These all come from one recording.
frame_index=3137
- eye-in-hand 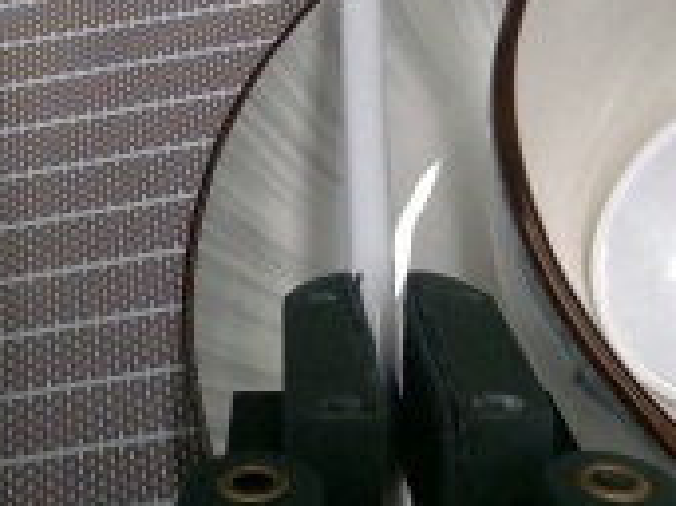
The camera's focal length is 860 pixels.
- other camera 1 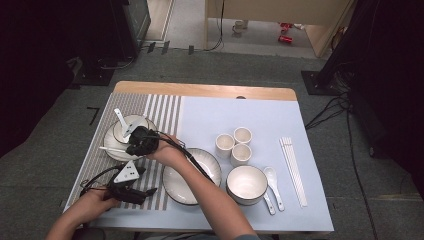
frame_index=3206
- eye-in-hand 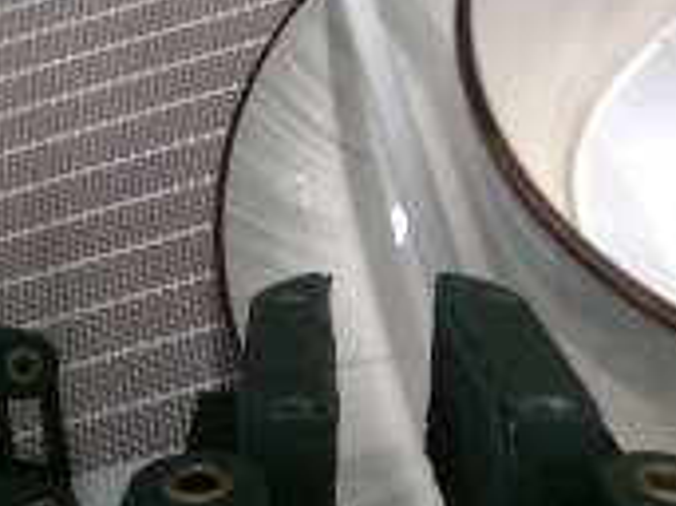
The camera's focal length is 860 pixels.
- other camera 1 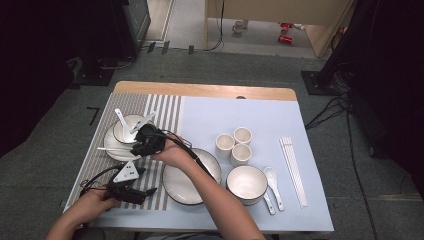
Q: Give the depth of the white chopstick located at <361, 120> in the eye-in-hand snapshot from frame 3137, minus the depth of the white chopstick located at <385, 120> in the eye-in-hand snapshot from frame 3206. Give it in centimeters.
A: -4.8 cm.
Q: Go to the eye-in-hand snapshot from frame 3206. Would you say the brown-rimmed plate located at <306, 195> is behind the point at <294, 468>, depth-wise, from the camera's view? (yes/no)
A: Yes.
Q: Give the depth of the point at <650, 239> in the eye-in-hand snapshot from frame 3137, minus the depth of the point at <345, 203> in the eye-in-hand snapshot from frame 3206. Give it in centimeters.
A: -4.5 cm.
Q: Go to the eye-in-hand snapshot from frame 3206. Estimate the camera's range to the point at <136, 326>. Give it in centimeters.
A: 18.5 cm.
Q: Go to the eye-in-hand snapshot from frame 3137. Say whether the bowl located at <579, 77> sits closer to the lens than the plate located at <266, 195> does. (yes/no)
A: Yes.
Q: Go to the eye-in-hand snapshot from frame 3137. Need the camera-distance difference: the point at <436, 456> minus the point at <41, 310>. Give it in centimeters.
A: -8.8 cm.
